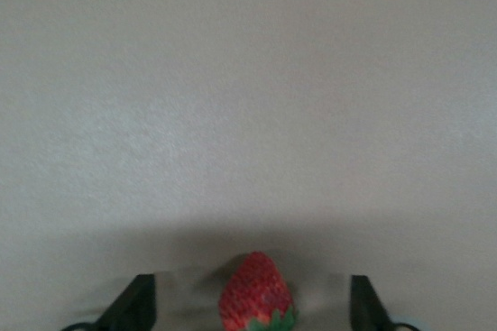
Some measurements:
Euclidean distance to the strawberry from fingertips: 2.9 centimetres.
